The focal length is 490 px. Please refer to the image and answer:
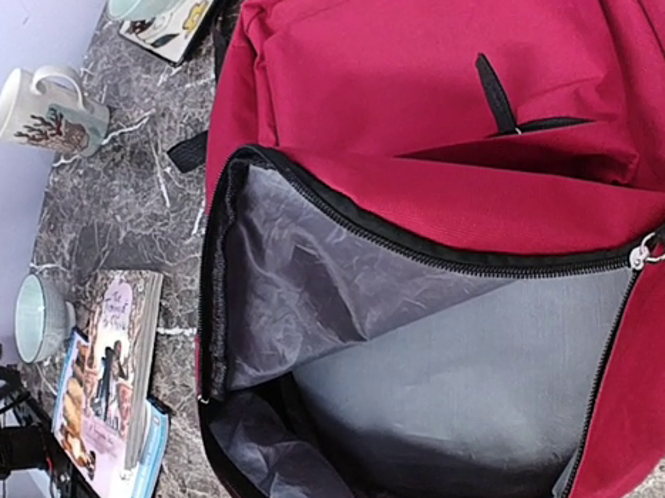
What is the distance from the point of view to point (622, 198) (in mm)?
185

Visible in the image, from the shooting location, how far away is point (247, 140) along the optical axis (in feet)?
1.23

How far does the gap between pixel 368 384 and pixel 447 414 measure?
0.179 feet

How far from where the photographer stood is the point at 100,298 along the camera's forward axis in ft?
1.67

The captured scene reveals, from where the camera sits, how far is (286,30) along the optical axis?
1.124 ft

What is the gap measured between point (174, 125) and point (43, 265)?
0.35 m

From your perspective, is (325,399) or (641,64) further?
(325,399)

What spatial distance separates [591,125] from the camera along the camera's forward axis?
0.669ft

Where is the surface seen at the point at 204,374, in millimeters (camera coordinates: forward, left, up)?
(254, 70, -68)

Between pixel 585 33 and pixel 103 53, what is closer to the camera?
pixel 585 33

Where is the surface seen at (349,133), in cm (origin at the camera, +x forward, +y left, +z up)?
(30.6, -1.1, 7.4)

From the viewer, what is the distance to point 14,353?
717 millimetres

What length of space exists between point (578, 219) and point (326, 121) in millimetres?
184

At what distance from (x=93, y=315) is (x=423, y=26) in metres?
0.46

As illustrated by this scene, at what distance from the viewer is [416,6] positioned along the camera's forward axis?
0.956 feet

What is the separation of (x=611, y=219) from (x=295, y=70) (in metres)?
0.24

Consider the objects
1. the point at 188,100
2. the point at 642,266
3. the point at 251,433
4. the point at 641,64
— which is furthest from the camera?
the point at 188,100

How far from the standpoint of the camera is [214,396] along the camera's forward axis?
0.27 m

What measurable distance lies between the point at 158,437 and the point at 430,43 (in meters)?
0.41

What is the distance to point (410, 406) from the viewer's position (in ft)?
0.89

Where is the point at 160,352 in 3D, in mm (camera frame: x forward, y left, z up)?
(443, 167, -97)

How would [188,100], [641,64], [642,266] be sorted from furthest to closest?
[188,100] > [641,64] > [642,266]

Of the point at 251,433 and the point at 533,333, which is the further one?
the point at 251,433
